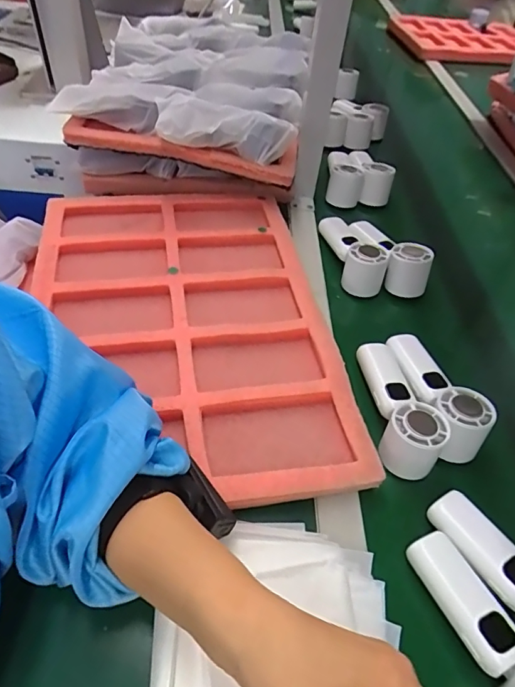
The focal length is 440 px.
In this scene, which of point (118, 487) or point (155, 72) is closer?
point (118, 487)

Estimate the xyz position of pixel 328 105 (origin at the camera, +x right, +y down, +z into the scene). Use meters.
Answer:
(0.114, -0.385, 0.717)

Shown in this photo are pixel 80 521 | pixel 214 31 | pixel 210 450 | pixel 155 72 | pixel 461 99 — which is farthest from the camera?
pixel 461 99

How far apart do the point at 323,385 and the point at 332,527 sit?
137 mm

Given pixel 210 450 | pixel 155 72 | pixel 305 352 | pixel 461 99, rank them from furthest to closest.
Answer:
pixel 461 99 → pixel 155 72 → pixel 305 352 → pixel 210 450

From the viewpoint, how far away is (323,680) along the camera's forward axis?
0.212 metres

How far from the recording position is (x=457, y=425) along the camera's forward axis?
1.373ft

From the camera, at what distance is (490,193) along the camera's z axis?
35.28 inches

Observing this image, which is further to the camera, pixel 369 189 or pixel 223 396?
pixel 369 189

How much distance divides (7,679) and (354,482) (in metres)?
0.293

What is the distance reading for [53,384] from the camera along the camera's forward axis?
30.1 cm

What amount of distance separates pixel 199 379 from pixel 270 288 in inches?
6.63

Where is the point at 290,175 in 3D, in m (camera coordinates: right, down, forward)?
(0.048, -0.246, 0.653)

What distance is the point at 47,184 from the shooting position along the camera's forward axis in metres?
0.798

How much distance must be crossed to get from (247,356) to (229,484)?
0.160 metres

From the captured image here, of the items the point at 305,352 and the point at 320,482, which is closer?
the point at 320,482

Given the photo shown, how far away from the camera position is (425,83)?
124.9 cm

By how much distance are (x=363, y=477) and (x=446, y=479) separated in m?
0.103

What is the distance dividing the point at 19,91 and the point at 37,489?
851 millimetres

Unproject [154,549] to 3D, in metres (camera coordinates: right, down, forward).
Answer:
(-0.062, 0.124, 0.268)

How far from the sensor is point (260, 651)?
0.221 metres

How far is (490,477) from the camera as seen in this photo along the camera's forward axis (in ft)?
1.483

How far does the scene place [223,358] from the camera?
503mm
